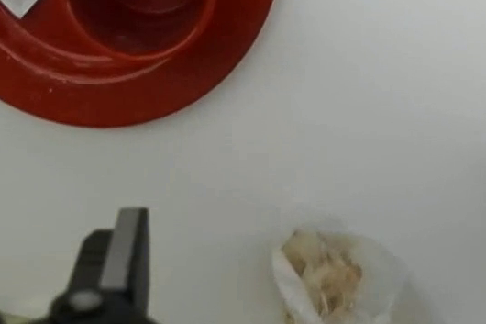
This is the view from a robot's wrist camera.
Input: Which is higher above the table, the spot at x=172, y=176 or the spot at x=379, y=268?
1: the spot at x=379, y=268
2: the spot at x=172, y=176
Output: 1
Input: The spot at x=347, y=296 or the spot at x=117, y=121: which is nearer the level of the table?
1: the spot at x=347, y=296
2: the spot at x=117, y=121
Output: 2
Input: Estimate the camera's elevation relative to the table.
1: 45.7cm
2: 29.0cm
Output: 1
